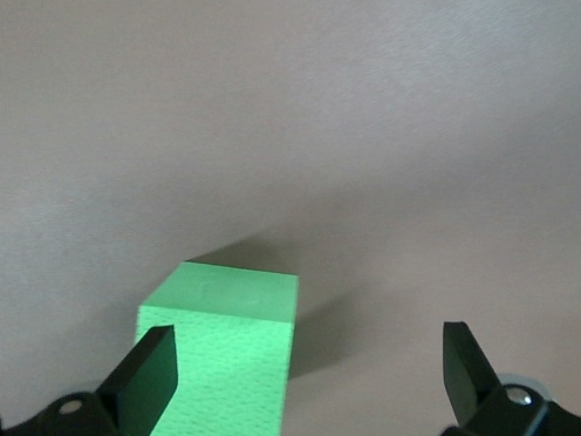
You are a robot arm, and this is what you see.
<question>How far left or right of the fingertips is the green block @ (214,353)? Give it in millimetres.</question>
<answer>left 38 millimetres</answer>
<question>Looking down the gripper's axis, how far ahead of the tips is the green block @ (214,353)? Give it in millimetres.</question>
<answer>roughly 12 millimetres</answer>
